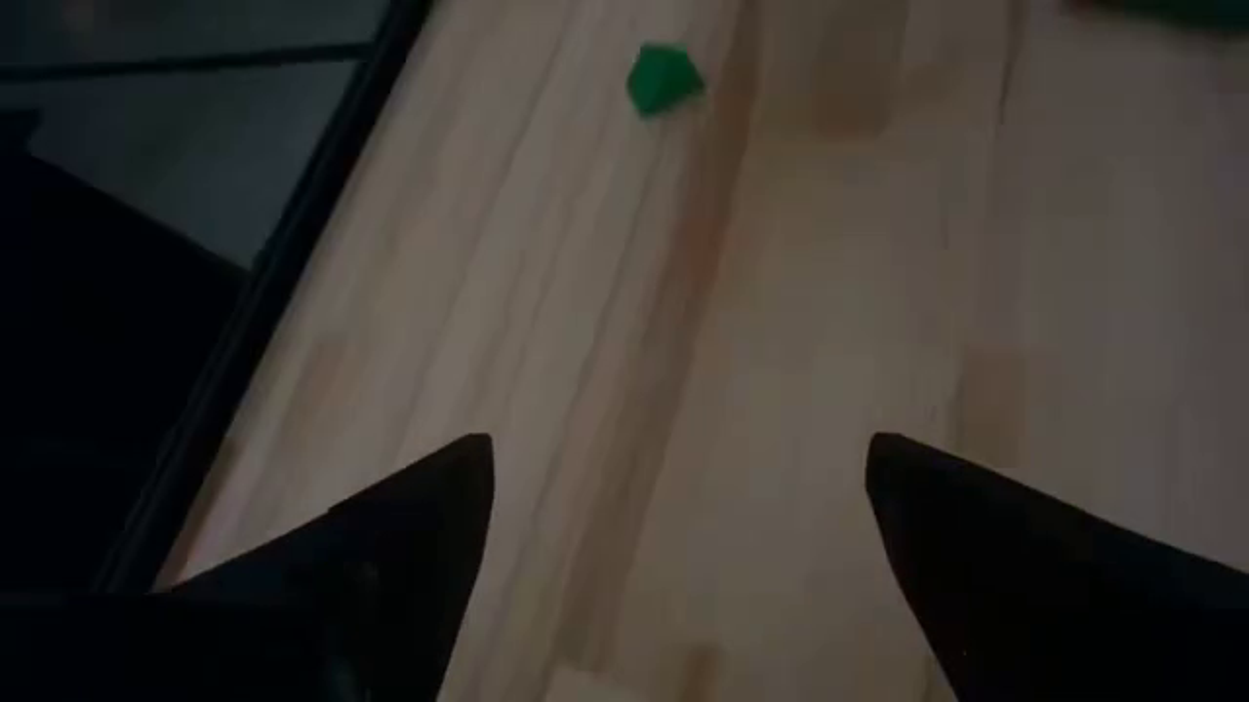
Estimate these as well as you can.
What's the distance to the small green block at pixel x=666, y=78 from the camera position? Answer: about 35.1 cm
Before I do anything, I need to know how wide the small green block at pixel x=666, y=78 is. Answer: about 3.8 cm
